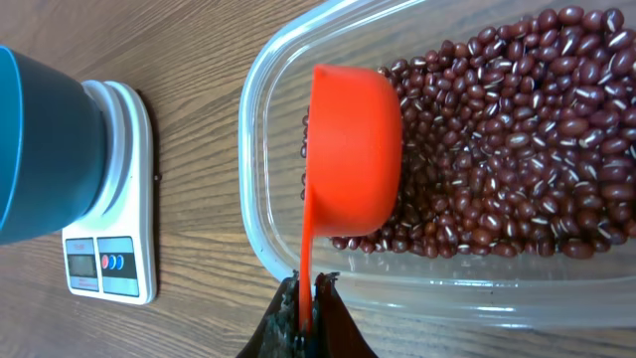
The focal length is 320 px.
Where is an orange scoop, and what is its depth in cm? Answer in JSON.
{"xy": [354, 135], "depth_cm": 9.4}
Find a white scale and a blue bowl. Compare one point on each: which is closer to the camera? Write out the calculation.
White scale: pixel (106, 239), depth ≈ 30.9 cm
Blue bowl: pixel (52, 122), depth ≈ 23.7 cm
Compare the depths: 23.7 < 30.9
Closer to the camera: blue bowl
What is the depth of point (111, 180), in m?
0.286
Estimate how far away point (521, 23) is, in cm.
12.3
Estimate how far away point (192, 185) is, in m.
0.280
